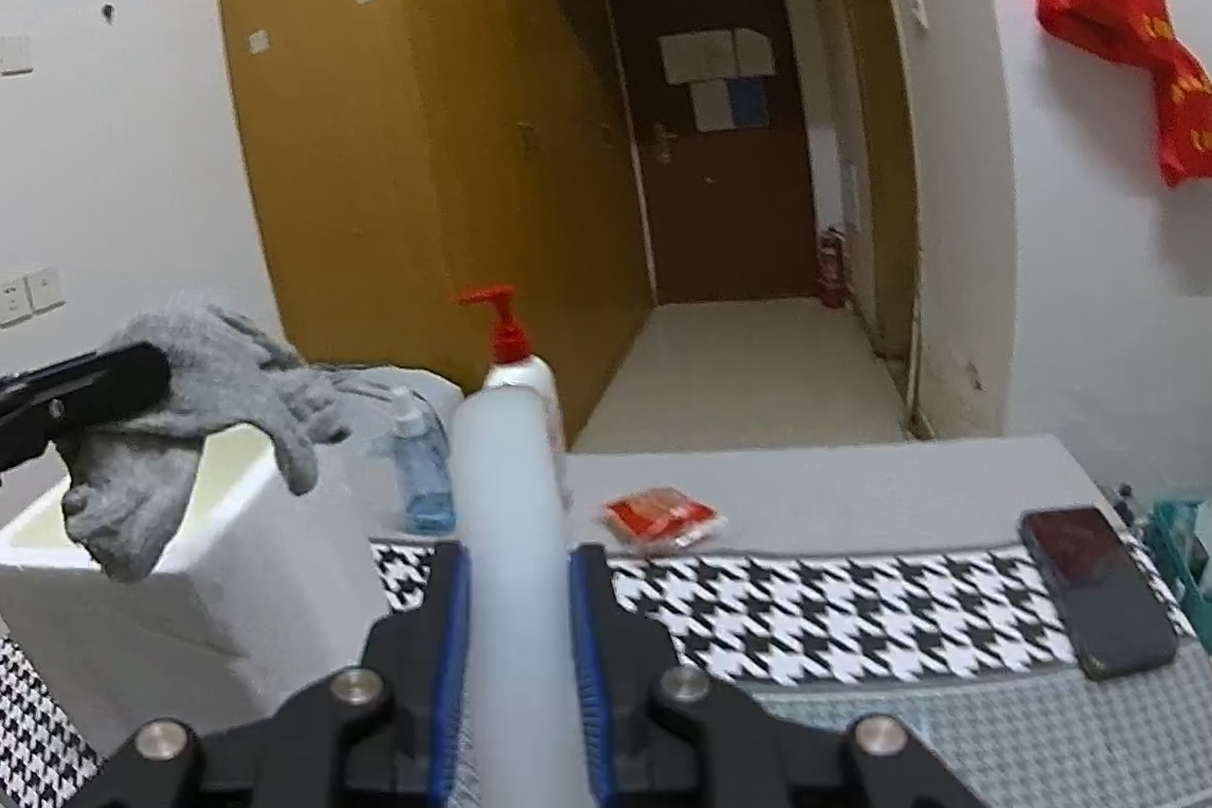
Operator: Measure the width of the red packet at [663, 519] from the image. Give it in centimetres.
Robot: The width across the red packet at [663, 519] works out to 7.5 cm.
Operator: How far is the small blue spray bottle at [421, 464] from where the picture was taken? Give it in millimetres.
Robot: The camera sees the small blue spray bottle at [421, 464] at a depth of 526 mm.
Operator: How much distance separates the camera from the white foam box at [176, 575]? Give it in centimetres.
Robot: The range from the camera to the white foam box at [176, 575] is 23.1 cm.
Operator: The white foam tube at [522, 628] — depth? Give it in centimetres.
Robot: The z-distance from the camera to the white foam tube at [522, 628] is 11.2 cm.
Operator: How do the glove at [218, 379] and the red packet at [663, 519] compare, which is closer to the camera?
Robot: Between the glove at [218, 379] and the red packet at [663, 519], the one closer to the camera is the glove.
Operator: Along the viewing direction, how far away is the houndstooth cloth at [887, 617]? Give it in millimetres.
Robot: Relative to the camera, the houndstooth cloth at [887, 617] sits at a depth of 334 mm.
